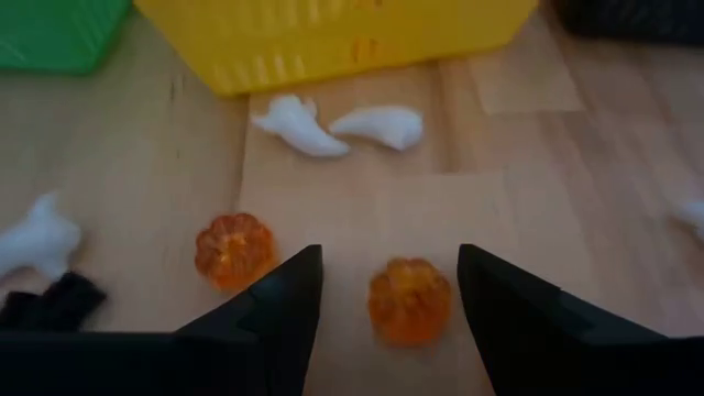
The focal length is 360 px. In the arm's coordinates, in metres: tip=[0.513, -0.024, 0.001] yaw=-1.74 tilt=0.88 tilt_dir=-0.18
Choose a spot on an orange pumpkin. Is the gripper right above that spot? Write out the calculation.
Orange pumpkin: at (407, 299)
Going straight down, the gripper lands at: (388, 260)
Error right in the image: about 0.003 m
Error up in the image: about -0.014 m
Image right, in the arm's axes = (cos(yaw), sin(yaw)) = (cos(-1.74), sin(-1.74)) = (-0.168, -0.986)
Image up, in the arm's axes = (-sin(yaw), cos(yaw)) = (0.986, -0.168)
Move = error right * image right + error up * image up = 0.003 * (-0.168, -0.986) + (-0.014) * (0.986, -0.168) = (-0.014, -0.001) m
New position = tip + move = (0.513, -0.024) + (-0.014, -0.001) = (0.499, -0.025) m
Length of the move = sqrt((-0.014)^2 + (-0.001)^2) = 0.014 m
Lined up (within 0.02 m)? 0.014 < 0.02, so yes
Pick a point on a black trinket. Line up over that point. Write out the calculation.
Black trinket: at (50, 303)
Going straight down, the gripper lands at: (388, 260)
Error right in the image: about -0.095 m
Error up in the image: about -0.015 m
Image right, in the arm's axes = (cos(yaw), sin(yaw)) = (cos(-1.74), sin(-1.74)) = (-0.168, -0.986)
Image up, in the arm's axes = (-sin(yaw), cos(yaw)) = (0.986, -0.168)
Move = error right * image right + error up * image up = -0.095 * (-0.168, -0.986) + (-0.015) * (0.986, -0.168) = (0.001, 0.096) m
New position = tip + move = (0.513, -0.024) + (0.001, 0.096) = (0.514, 0.072) m
Length of the move = sqrt(0.001^2 + 0.096^2) = 0.096 m
Already lined up (within 0.02 m)? 0.096 >= 0.02, so no
